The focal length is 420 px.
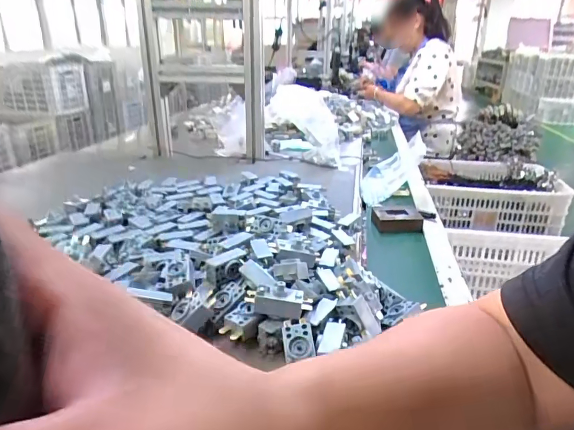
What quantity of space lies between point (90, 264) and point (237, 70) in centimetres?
57.3

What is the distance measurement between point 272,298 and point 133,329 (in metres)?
0.309

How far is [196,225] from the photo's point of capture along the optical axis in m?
0.611

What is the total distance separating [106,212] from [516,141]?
7.543ft

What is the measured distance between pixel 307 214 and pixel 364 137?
0.782 m

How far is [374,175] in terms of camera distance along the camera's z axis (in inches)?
35.29

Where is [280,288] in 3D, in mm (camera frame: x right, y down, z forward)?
(-6, 71, 406)

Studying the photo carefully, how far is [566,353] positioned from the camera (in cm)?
23.9

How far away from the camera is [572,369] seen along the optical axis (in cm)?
23.6

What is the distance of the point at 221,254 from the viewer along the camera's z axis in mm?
486

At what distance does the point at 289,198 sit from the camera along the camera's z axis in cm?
71.1

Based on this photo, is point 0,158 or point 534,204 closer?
point 534,204

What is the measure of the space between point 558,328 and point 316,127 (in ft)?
2.636

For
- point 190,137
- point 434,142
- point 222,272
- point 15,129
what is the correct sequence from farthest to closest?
point 15,129, point 434,142, point 190,137, point 222,272

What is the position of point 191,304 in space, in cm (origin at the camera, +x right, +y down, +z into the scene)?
(-9.6, 9.0, 41.8)

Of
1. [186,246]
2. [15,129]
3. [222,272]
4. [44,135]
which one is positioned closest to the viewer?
[222,272]

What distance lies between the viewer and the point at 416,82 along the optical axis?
1.603 meters

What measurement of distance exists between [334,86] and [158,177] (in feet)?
3.622

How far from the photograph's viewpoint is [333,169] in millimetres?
928

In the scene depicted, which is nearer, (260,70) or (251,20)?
(251,20)

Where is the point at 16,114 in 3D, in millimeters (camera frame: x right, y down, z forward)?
(-1405, -523, 2175)

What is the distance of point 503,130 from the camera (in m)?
2.368

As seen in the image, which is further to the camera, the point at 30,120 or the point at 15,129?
the point at 30,120
